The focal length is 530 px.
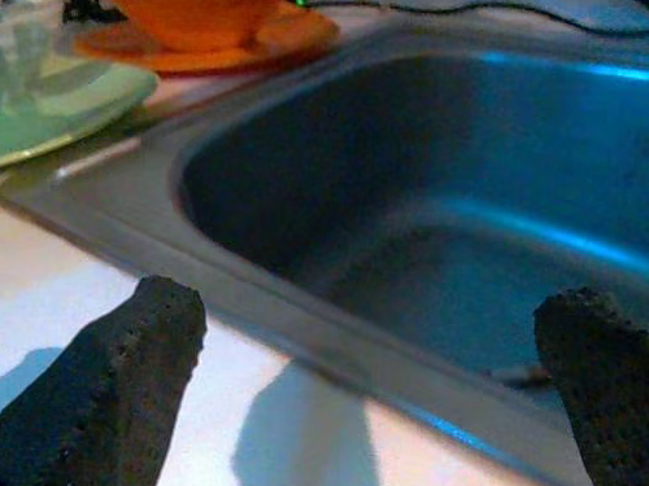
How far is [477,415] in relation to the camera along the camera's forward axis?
0.138 m

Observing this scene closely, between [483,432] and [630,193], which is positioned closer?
[483,432]

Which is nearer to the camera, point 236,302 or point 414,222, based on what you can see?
point 236,302

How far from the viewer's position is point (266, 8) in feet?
1.387

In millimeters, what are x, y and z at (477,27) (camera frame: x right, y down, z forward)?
(142, -200, 485)

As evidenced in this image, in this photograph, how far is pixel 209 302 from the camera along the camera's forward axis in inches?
7.13

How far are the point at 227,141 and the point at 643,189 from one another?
32.5cm

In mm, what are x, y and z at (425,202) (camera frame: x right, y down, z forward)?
(96, -38, 499)

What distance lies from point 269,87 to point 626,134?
0.910 ft

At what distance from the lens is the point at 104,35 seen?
469 mm

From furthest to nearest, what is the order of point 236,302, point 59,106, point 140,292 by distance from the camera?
point 59,106 → point 236,302 → point 140,292

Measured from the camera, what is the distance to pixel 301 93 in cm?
37.8

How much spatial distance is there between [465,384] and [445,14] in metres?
0.475

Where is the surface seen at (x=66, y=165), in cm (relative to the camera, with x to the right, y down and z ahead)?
(-13.3, -4.0, 27.2)

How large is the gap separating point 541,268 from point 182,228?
335 millimetres

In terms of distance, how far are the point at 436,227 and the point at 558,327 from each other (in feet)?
1.354

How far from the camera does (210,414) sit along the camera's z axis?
0.144 meters

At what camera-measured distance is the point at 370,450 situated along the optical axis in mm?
132

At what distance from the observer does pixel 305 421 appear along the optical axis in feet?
0.460

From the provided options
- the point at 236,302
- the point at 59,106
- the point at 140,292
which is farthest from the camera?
the point at 59,106

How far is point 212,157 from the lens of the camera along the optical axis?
0.312 meters

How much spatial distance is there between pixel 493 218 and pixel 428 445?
38.7 cm

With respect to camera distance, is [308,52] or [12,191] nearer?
[12,191]
